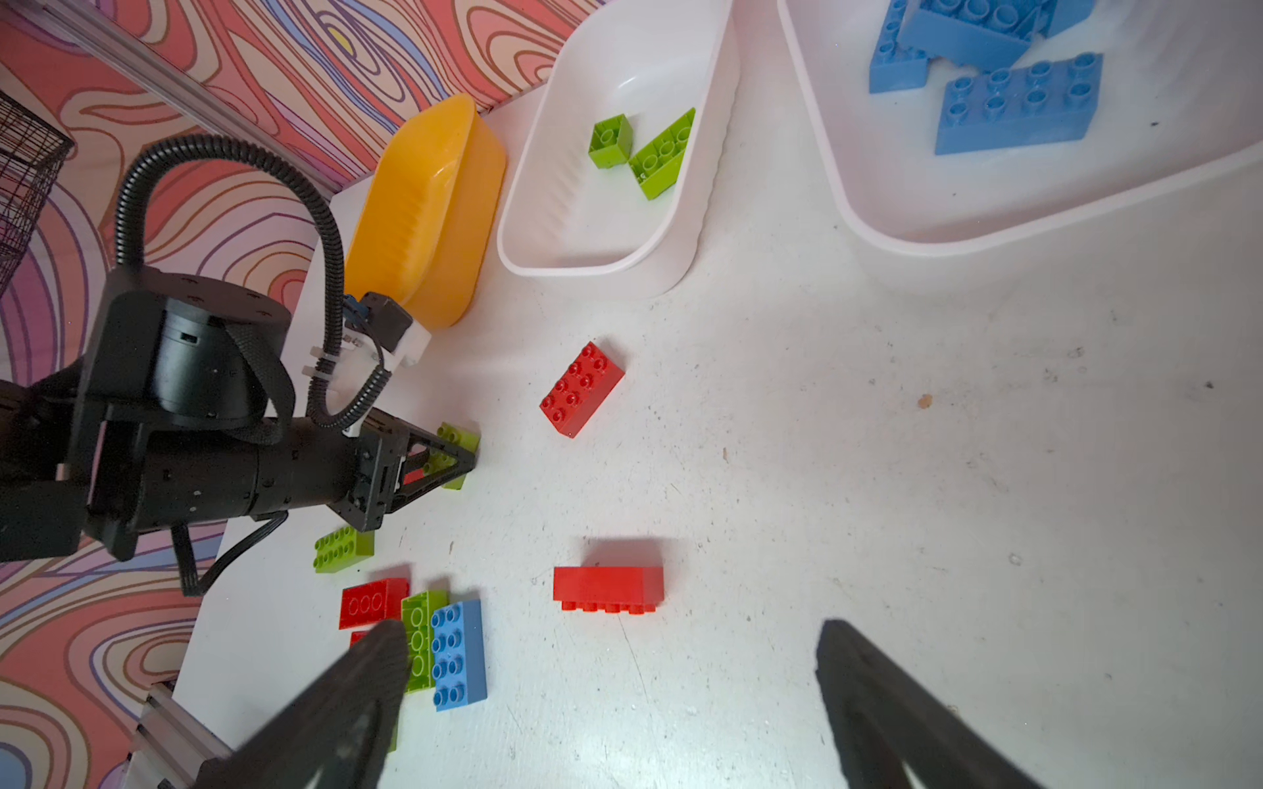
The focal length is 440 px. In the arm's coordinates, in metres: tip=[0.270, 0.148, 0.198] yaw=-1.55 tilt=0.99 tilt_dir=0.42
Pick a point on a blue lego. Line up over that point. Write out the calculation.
Blue lego: pixel (1033, 105)
Spot straight below the gripper: (775, 613)
Offset right in the image ≈ 0.168 m
Offset up in the image ≈ 0.223 m
Image right, in the arm's axes = (cos(yaw), sin(yaw)) = (cos(-1.55), sin(-1.55)) = (0.021, -1.000)
Image up, in the arm's axes = (-sin(yaw), cos(yaw)) = (1.000, 0.021)
Move = offset right × image right + offset up × image up = 0.168 × (0.021, -1.000) + 0.223 × (1.000, 0.021) = (0.227, -0.163) m
New position = tip + move = (0.270, 0.148) + (0.227, -0.163) = (0.497, -0.015) m
Length of the move = √(0.227² + (-0.163)²) = 0.279 m
Already lined up (within 0.02 m)? 0.279 ≥ 0.02, so no
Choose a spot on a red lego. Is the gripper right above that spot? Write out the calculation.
Red lego: pixel (576, 396)
Spot straight below the gripper: (775, 613)
Offset right in the image ≈ -0.117 m
Offset up in the image ≈ 0.138 m
Image right, in the arm's axes = (cos(yaw), sin(yaw)) = (cos(-1.55), sin(-1.55)) = (0.021, -1.000)
Image up, in the arm's axes = (-sin(yaw), cos(yaw)) = (1.000, 0.021)
Move = offset right × image right + offset up × image up = -0.117 × (0.021, -1.000) + 0.138 × (1.000, 0.021) = (0.136, 0.120) m
New position = tip + move = (0.270, 0.148) + (0.136, 0.120) = (0.406, 0.268) m
Length of the move = √(0.136² + 0.120²) = 0.181 m
Lined up (within 0.02 m)? 0.181 ≥ 0.02, so no
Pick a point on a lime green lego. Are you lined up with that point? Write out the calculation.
Lime green lego: pixel (655, 162)
Spot straight below the gripper: (775, 613)
Offset right in the image ≈ -0.039 m
Offset up in the image ≈ 0.310 m
Image right, in the arm's axes = (cos(yaw), sin(yaw)) = (cos(-1.55), sin(-1.55)) = (0.021, -1.000)
Image up, in the arm's axes = (-sin(yaw), cos(yaw)) = (1.000, 0.021)
Move = offset right × image right + offset up × image up = -0.039 × (0.021, -1.000) + 0.310 × (1.000, 0.021) = (0.309, 0.046) m
New position = tip + move = (0.270, 0.148) + (0.309, 0.046) = (0.579, 0.194) m
Length of the move = √(0.309² + 0.046²) = 0.312 m
Lined up (within 0.02 m)? 0.312 ≥ 0.02, so no
